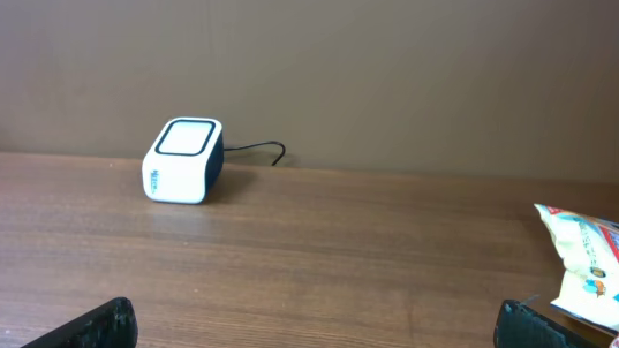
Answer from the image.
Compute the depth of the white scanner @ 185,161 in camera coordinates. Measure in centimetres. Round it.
50 centimetres
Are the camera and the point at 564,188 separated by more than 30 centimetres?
yes
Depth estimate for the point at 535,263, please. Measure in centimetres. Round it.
41 centimetres
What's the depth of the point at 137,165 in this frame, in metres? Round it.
0.64 metres
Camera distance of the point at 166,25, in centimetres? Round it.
57 centimetres
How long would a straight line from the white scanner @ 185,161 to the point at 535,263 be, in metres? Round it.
0.44 metres
